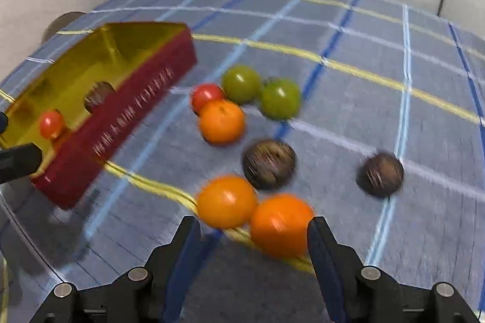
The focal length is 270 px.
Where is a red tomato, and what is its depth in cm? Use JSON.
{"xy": [203, 94], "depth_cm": 22.7}
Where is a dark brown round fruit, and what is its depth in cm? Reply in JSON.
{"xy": [270, 160], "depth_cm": 18.1}
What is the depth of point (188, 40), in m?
0.28
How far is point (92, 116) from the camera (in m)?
0.19
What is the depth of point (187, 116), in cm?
24.5
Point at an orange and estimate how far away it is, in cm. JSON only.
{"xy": [227, 201], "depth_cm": 15.7}
